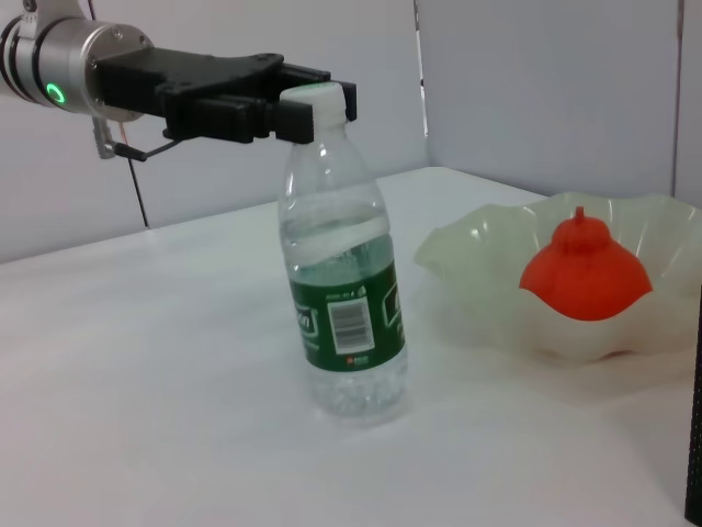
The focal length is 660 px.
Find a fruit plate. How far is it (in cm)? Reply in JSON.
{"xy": [478, 255], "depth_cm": 52.1}
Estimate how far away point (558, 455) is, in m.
0.34
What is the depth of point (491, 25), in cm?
77.3
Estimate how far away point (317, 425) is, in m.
0.39
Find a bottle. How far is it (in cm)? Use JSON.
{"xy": [332, 216], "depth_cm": 33.5}
